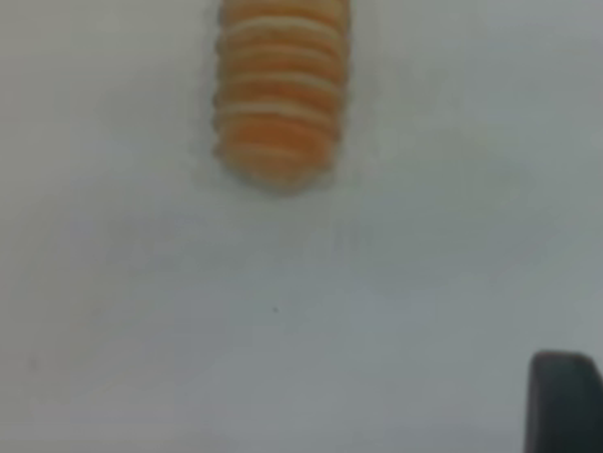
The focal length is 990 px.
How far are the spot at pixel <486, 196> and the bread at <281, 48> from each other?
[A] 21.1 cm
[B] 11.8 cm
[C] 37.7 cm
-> [B]
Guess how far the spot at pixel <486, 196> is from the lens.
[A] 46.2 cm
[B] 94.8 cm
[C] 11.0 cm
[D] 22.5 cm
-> [A]
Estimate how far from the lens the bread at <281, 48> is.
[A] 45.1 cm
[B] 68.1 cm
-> [A]
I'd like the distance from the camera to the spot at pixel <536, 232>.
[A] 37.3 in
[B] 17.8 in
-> [B]
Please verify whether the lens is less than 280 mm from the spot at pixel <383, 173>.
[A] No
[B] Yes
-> [A]
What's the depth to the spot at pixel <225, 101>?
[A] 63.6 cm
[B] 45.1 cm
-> [B]
